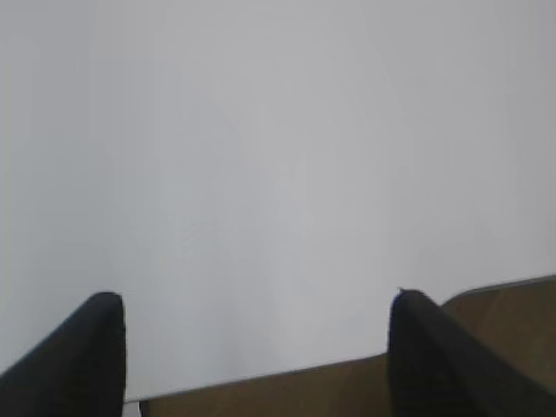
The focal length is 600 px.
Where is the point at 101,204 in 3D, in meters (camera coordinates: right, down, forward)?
(-0.100, -0.002, 0.340)

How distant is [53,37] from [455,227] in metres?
0.268

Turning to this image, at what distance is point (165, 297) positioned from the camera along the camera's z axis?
32.5cm

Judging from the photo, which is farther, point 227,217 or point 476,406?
point 227,217

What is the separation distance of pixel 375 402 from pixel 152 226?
78.8cm

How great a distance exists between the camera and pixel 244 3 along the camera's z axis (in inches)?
15.18

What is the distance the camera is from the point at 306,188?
348mm

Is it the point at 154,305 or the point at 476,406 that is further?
the point at 154,305

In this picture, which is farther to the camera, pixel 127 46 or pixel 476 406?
pixel 127 46

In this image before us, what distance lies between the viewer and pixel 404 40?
38.0cm

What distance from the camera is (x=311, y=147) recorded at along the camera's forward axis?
0.355m

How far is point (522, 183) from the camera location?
0.352 meters

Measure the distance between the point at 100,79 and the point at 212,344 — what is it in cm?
17.4

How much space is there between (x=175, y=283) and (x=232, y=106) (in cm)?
11.1

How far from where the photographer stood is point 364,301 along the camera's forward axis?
0.328 meters

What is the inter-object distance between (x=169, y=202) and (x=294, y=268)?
0.260 feet

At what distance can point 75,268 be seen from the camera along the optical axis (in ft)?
1.076

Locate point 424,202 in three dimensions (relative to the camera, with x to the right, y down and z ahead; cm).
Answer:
(8.2, -0.3, 34.7)

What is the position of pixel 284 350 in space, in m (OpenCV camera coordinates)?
(0.003, 0.073, 0.319)

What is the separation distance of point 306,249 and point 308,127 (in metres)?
0.074

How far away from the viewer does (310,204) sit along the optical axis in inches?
13.56
